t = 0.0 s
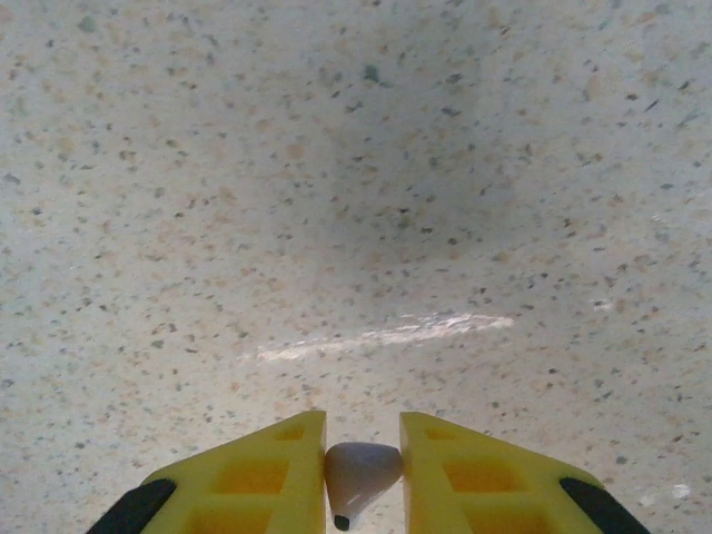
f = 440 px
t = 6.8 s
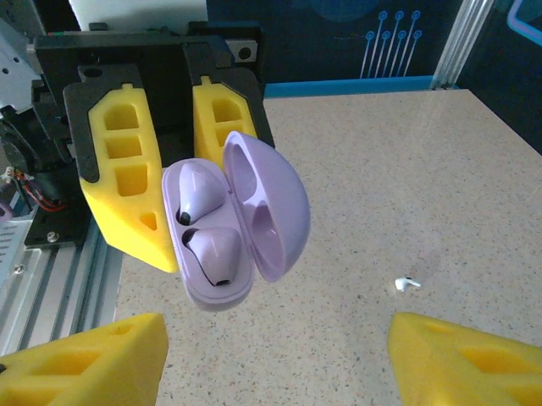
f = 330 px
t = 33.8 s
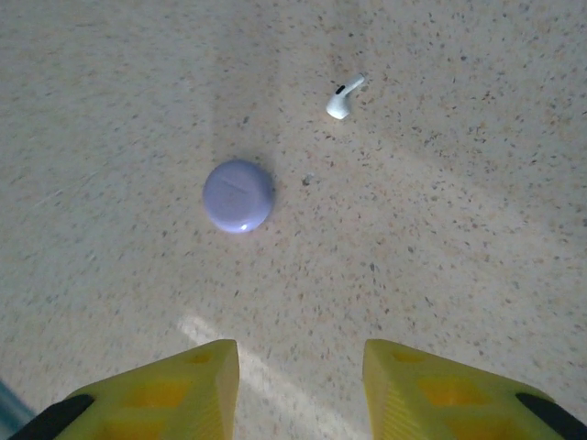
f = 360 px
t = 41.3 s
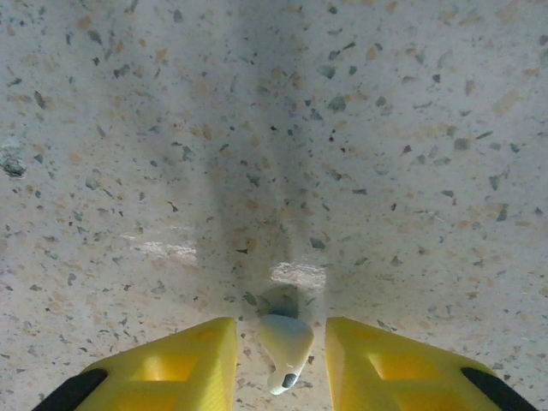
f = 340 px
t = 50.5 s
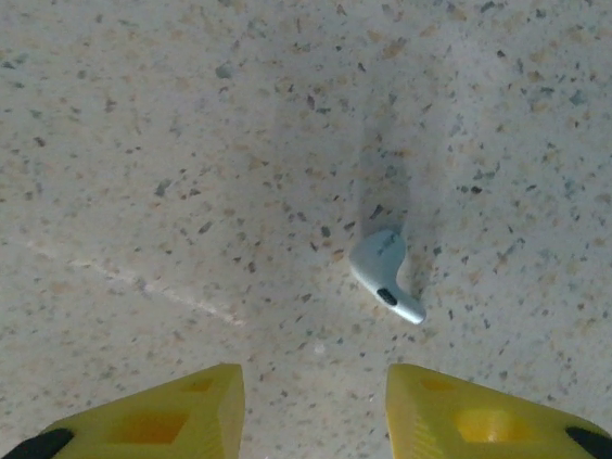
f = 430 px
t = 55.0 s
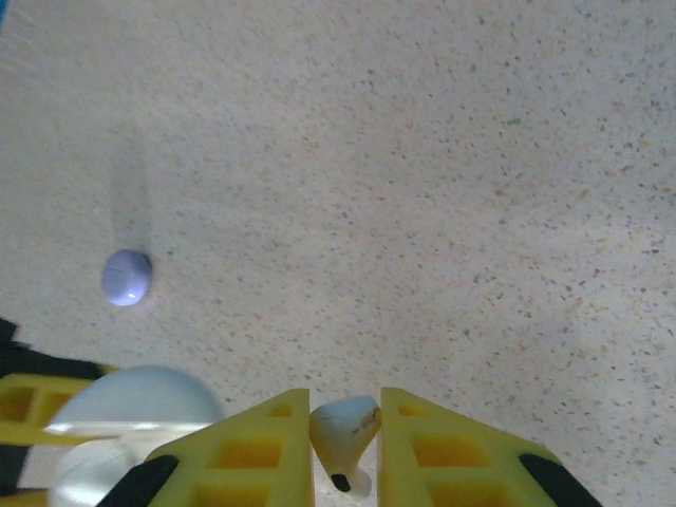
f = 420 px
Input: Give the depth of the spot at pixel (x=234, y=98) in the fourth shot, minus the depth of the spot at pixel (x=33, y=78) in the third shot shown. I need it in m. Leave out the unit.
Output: -0.236
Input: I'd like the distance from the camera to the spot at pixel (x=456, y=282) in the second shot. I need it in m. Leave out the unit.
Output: 0.408
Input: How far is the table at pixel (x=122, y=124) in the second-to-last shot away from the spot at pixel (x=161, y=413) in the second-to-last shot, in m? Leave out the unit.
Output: 0.077
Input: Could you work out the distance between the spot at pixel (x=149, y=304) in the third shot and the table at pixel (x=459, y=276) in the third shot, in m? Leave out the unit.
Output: 0.221
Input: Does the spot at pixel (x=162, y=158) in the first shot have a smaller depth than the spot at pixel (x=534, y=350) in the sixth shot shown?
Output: Yes.
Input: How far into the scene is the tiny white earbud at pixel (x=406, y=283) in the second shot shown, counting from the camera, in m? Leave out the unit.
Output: 0.395
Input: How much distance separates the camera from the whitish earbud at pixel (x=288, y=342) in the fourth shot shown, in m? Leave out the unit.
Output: 0.091
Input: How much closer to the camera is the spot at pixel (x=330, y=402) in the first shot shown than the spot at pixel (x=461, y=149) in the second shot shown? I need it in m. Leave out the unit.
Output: 0.445
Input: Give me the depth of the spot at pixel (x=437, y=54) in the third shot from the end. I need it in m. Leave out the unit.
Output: 0.067
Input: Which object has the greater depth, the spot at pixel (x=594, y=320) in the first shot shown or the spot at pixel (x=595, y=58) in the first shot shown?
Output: spot at pixel (x=594, y=320) in the first shot shown
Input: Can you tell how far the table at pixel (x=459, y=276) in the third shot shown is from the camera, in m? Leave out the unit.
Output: 0.220
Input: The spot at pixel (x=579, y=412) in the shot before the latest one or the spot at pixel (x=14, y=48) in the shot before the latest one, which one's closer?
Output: spot at pixel (x=14, y=48) in the shot before the latest one
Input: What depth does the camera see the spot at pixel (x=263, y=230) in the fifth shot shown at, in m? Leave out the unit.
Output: 0.123
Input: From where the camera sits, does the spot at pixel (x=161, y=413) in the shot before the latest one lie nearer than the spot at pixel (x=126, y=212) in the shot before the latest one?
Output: Yes.
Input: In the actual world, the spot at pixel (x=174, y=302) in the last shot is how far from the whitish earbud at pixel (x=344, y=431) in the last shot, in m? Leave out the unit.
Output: 0.293
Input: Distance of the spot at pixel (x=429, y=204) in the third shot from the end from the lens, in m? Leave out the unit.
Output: 0.081
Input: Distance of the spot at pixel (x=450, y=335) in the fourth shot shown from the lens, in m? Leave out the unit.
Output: 0.097
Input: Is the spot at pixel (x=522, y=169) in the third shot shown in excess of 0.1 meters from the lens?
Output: Yes.
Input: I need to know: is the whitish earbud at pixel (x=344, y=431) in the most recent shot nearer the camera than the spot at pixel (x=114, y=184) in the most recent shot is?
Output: Yes.
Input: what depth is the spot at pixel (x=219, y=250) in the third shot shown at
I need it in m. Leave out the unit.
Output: 0.261
